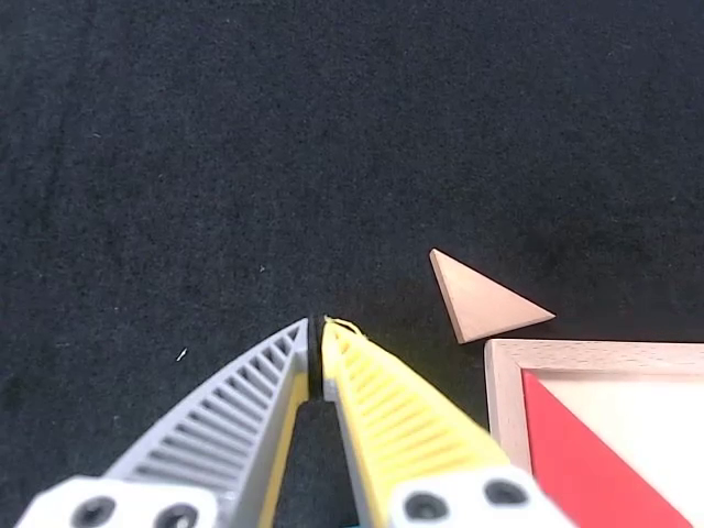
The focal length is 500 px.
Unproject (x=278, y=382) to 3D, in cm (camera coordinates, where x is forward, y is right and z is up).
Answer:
(11.0, -1.4, -2.7)

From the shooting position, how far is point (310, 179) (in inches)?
7.64

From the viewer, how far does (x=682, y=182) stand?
0.668ft

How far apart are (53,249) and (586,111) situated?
217 mm

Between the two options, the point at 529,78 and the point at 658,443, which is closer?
the point at 658,443

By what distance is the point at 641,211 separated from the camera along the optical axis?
19.8cm

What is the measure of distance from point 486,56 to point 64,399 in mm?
211

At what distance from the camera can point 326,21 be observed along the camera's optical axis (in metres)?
0.222

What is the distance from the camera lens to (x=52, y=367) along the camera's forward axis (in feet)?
0.539

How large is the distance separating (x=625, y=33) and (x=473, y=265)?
0.141 m

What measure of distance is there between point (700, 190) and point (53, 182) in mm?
252

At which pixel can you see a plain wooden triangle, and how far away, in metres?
(479, 298), 0.173 metres

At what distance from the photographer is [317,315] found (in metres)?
0.176

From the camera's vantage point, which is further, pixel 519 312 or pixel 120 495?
pixel 519 312

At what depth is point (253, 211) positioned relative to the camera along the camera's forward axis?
0.188m

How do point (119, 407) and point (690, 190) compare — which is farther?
point (690, 190)

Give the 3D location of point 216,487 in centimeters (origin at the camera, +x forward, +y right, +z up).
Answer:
(8.0, -2.0, -3.7)

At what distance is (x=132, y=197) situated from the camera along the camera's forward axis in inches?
7.35
